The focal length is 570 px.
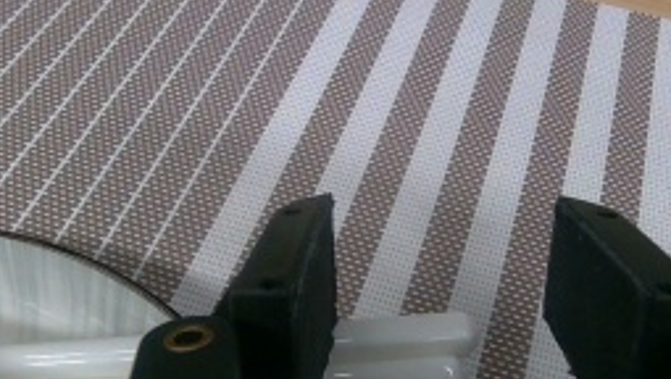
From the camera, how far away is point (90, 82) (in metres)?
0.191

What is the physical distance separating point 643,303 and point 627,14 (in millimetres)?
169

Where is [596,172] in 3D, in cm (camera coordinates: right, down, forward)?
(7.8, -0.5, 16.6)

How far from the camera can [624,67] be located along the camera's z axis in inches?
7.41

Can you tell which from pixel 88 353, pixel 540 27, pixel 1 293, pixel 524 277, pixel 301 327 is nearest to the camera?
pixel 301 327

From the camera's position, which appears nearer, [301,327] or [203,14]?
[301,327]

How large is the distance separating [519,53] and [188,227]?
0.400 feet

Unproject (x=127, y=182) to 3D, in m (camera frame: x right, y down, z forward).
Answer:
(-0.059, -0.002, 0.169)

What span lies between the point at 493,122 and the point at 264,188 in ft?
0.241

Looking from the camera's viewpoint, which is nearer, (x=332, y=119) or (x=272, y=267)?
(x=272, y=267)

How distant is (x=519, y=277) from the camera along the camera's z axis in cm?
14.8

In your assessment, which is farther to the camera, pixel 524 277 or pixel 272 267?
pixel 524 277

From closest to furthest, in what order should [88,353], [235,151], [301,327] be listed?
[301,327] < [88,353] < [235,151]

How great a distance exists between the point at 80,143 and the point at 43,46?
0.046 meters

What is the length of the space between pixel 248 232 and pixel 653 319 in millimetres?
111

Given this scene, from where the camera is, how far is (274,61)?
193mm

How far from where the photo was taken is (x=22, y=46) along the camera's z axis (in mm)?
201

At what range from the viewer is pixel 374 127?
177mm

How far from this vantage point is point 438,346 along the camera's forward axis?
0.328ft

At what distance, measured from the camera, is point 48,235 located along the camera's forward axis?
161 millimetres

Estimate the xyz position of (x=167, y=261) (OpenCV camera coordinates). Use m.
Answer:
(-0.044, 0.019, 0.155)

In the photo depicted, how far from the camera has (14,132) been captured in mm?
181

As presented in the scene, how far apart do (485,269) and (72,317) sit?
0.324ft
